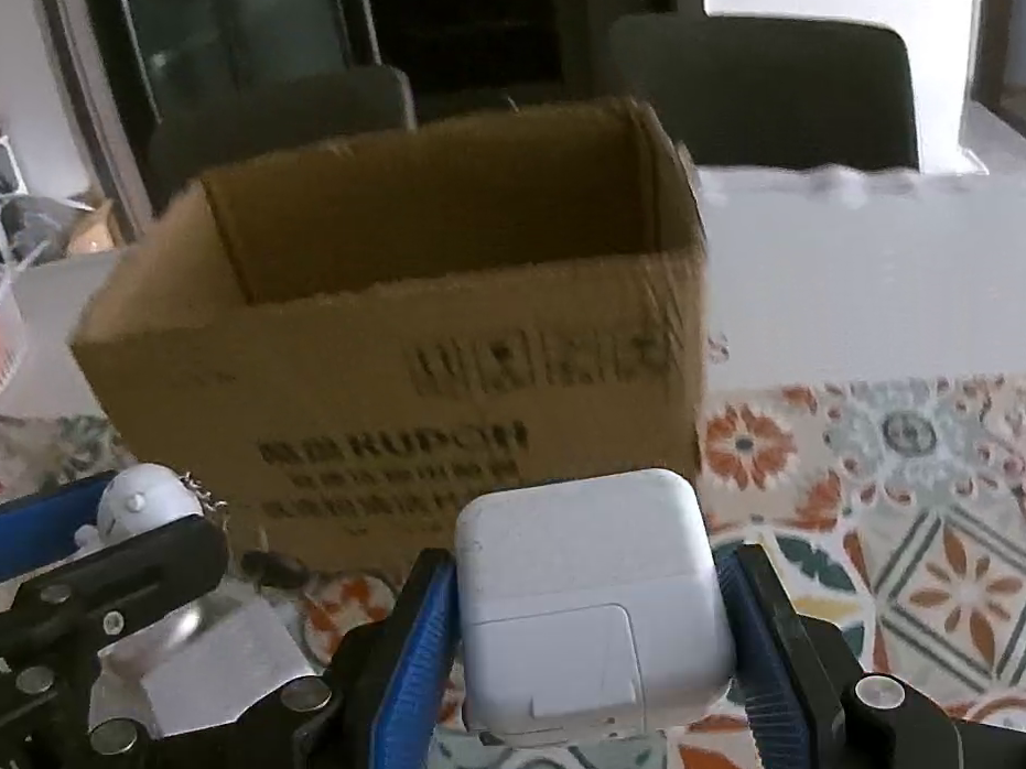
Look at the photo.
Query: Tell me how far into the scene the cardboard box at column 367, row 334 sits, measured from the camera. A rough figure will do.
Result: 20cm
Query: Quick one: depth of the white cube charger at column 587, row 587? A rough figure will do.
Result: 11cm
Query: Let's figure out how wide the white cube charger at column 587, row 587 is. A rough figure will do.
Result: 4cm
